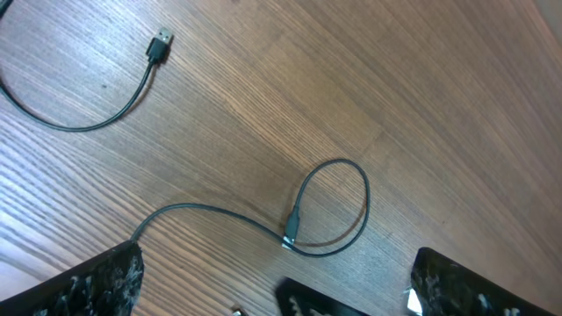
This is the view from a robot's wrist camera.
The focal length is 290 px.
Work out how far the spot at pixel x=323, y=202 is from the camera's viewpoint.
About 33.6cm from the camera.
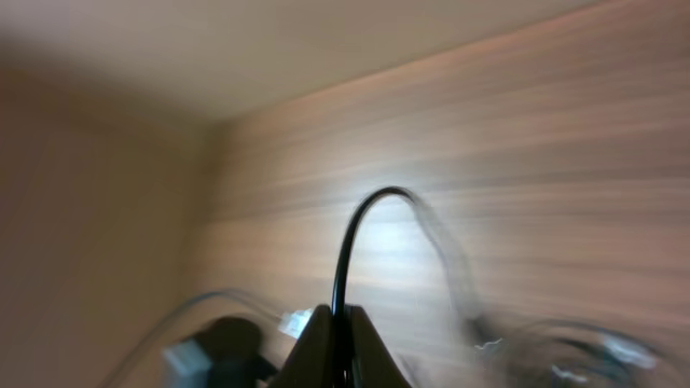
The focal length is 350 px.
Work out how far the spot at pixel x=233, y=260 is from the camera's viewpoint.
About 78.3cm from the camera.
